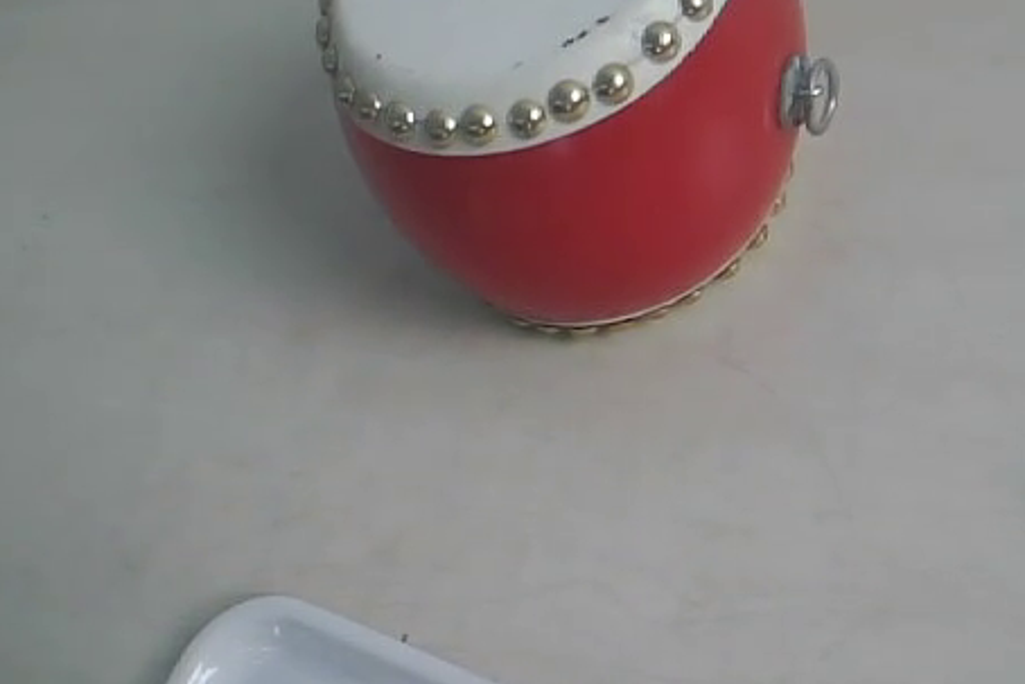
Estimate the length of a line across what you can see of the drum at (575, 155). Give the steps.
Real size ~ 12.7 cm
Edges: (355, 155), (791, 155)
Apparent size = 791 - 355 = 436 px
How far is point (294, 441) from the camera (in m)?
0.386
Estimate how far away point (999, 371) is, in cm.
31.2
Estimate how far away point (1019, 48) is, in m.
0.355
